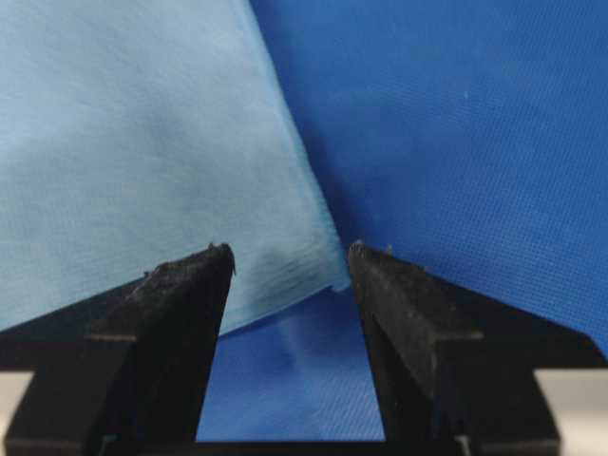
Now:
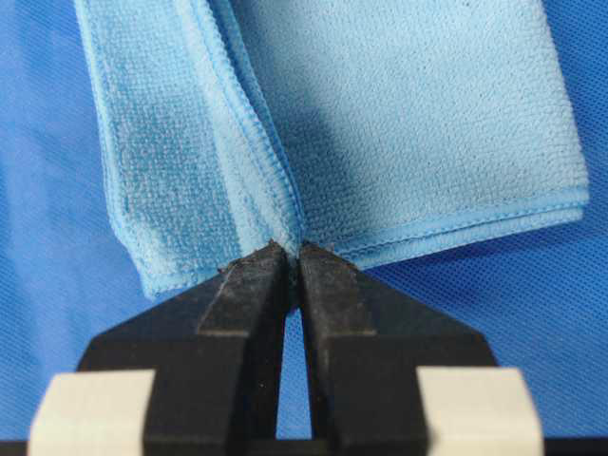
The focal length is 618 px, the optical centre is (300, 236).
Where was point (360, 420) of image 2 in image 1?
on the gripper
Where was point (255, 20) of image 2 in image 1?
out of view
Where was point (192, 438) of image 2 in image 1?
on the gripper
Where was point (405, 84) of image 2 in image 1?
out of view
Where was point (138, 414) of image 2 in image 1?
on the gripper
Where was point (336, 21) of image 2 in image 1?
out of view
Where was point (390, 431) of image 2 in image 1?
on the gripper
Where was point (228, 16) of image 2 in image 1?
out of view
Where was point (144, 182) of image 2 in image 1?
out of view
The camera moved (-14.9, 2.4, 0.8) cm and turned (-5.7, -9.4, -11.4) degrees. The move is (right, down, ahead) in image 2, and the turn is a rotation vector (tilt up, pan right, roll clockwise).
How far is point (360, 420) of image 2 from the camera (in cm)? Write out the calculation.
Match in image 1: it moves with the camera, so can't triangulate
Estimated depth ~ 7.7 cm
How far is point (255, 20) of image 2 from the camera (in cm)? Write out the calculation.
Match in image 1: out of view, so can't triangulate
Estimated depth ~ 17.9 cm
